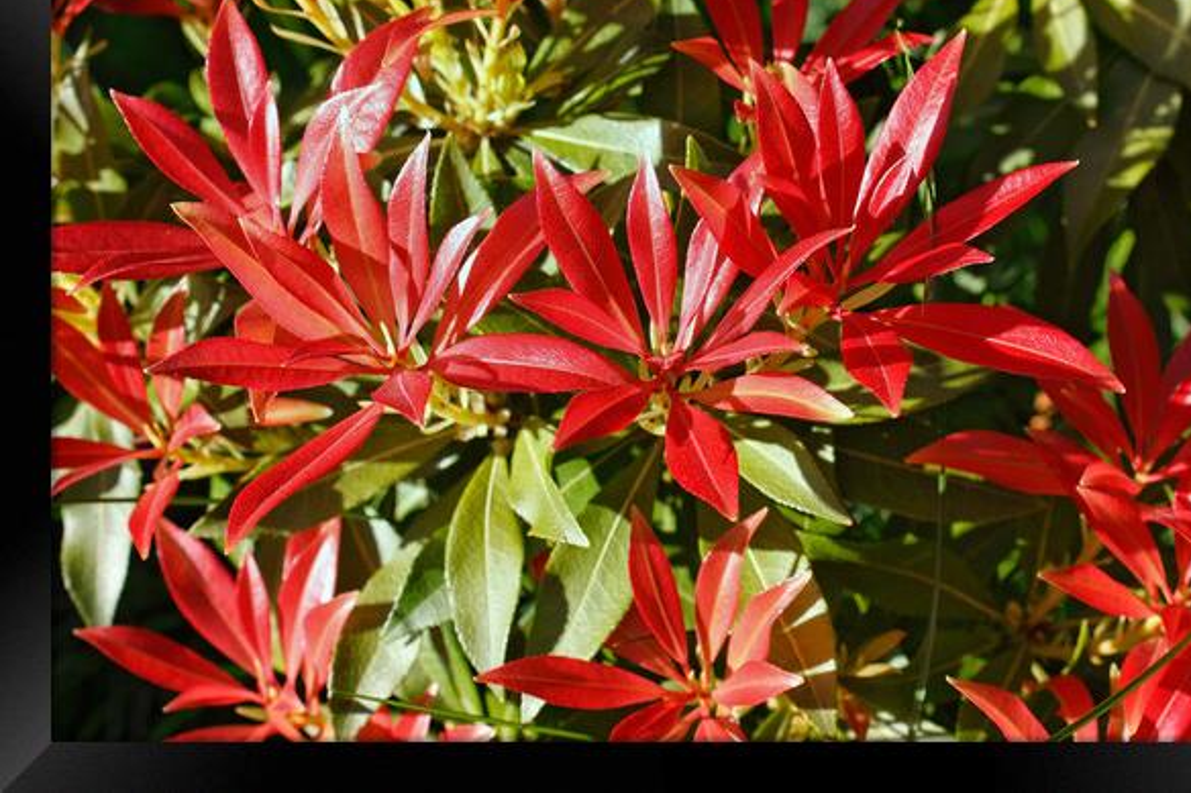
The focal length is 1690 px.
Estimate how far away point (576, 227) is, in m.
0.48
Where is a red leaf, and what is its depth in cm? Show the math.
Location: (998, 341)
Endpoints: (875, 312), (1118, 382)
Size in the image = sqrt((1118 - 875)^2 + (382 - 312)^2) = 253 px
Actual size ≈ 7.2 cm
Depth = focal length * actual size / size in the image = 1690 * 7.2 / 253 = 48.1 cm
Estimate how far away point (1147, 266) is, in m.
0.61
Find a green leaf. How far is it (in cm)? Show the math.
Location: (592, 569)
Endpoints: (525, 718), (653, 441)
Size in the image = sqrt((653 - 525)^2 + (718 - 441)^2) = 305 px
Actual size ≈ 9.7 cm
Depth = focal length * actual size / size in the image = 1690 * 9.7 / 305 = 53.7 cm
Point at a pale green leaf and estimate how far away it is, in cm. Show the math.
Location: (484, 565)
Endpoints: (482, 669), (486, 459)
Size in the image = sqrt((486 - 482)^2 + (669 - 459)^2) = 210 px
Actual size ≈ 6.6 cm
Depth = focal length * actual size / size in the image = 1690 * 6.6 / 210 = 53.1 cm
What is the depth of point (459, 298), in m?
0.48
